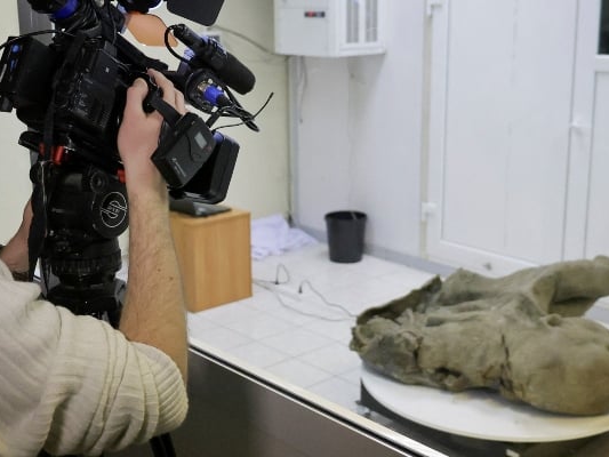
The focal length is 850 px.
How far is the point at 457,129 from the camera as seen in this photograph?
12.4 ft

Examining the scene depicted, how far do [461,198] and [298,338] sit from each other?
1124 mm

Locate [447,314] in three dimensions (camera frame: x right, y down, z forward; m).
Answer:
(0.41, 0.25, 2.41)

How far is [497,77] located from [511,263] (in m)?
0.80

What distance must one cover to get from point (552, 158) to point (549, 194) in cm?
15

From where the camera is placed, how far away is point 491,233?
3.74 m

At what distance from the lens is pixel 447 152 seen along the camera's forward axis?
386cm

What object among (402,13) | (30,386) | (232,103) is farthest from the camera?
(402,13)

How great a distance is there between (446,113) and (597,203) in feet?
2.77

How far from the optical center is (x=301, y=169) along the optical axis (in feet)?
15.1

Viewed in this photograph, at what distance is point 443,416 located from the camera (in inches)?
85.2

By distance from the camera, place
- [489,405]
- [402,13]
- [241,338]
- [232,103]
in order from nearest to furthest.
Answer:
[232,103] → [489,405] → [241,338] → [402,13]

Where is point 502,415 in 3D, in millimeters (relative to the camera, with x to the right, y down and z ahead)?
(513, 485, 2179)

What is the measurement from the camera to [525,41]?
341 centimetres

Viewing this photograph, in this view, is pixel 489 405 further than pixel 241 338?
No

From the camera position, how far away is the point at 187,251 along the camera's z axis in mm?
3557

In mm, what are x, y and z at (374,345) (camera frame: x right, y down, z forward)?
(196, 330, 2377)

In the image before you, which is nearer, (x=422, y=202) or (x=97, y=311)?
(x=97, y=311)

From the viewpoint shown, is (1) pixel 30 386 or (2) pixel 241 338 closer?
(1) pixel 30 386

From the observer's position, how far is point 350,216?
4.28m

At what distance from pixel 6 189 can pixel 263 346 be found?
5.54ft

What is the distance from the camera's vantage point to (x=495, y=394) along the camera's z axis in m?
2.27

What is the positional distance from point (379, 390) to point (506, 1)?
6.14ft
